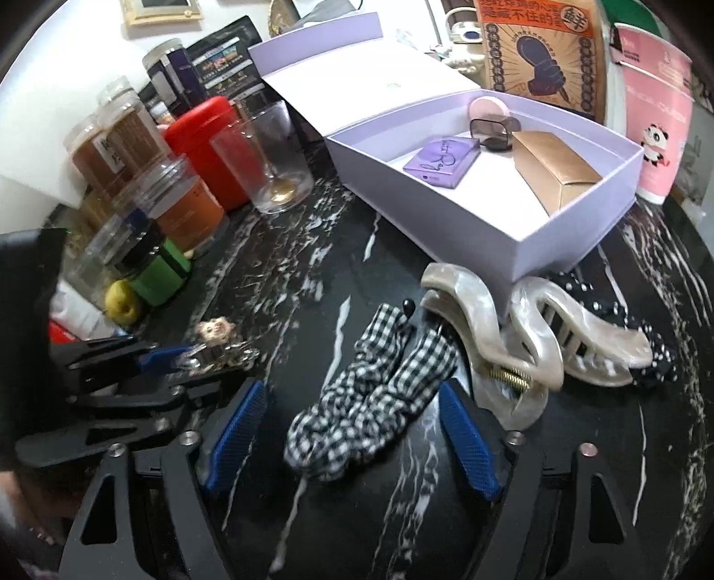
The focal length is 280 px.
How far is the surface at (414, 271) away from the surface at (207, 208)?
24.3 centimetres

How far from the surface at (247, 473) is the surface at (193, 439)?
7.6 centimetres

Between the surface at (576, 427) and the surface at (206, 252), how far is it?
36.0 centimetres

